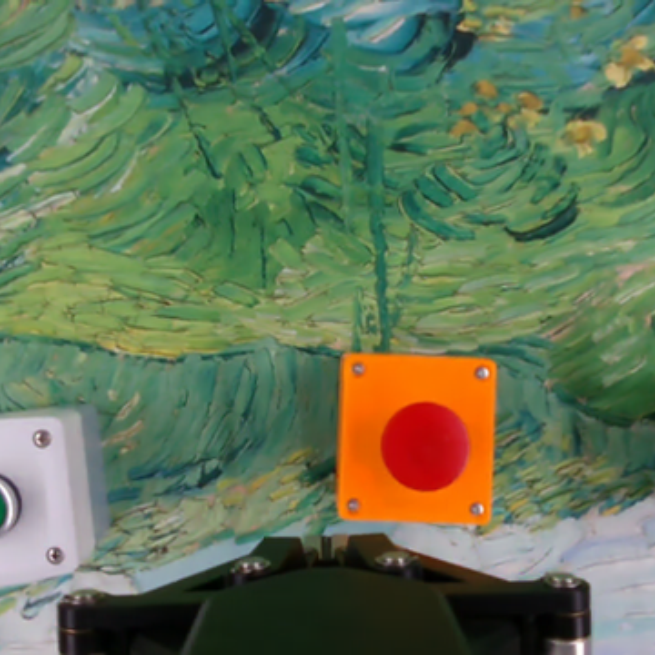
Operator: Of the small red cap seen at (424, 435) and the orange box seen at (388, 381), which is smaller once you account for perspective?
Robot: The small red cap
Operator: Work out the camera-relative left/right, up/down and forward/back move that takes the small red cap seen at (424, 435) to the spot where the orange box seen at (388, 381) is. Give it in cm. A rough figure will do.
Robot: 1 cm to the left, 2 cm up, 2 cm forward
